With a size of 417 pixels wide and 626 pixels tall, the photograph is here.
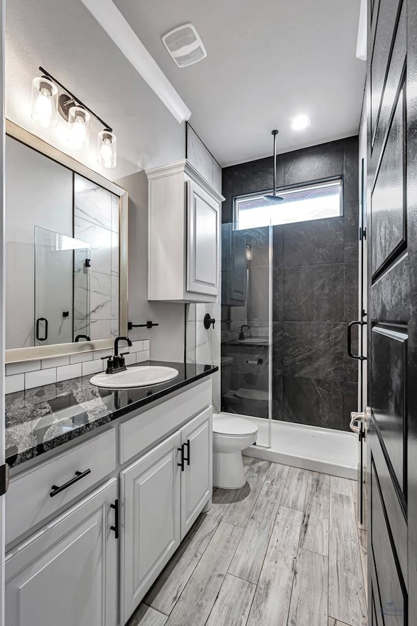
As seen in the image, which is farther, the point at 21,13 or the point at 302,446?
the point at 302,446

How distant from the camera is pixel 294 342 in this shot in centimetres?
312

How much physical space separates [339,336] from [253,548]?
6.50ft

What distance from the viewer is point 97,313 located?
64.5 inches

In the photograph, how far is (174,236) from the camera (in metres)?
1.98

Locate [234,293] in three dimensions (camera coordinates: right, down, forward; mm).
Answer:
(258, -199, 3004)

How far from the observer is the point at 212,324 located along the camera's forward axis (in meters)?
3.02

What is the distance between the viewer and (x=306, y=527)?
176 centimetres

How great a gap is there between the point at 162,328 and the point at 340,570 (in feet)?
5.59

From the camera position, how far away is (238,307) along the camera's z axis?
2.98m

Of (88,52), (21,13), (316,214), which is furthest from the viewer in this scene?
(316,214)

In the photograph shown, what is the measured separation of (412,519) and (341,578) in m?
1.52

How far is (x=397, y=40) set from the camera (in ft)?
1.54

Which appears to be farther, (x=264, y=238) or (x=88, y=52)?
(x=264, y=238)

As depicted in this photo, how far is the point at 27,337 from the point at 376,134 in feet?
4.53

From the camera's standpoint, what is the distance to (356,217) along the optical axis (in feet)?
9.41

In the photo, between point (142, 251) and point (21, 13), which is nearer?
point (21, 13)

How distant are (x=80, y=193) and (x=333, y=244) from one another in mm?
2369

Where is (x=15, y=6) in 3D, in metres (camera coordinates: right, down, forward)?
(-0.79, -1.26, 1.23)

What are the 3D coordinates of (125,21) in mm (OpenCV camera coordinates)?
(-479, -1679, 1731)

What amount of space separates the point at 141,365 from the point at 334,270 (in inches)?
82.9

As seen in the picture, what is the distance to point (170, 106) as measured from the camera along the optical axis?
7.59 feet

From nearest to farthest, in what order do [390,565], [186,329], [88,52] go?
1. [390,565]
2. [88,52]
3. [186,329]
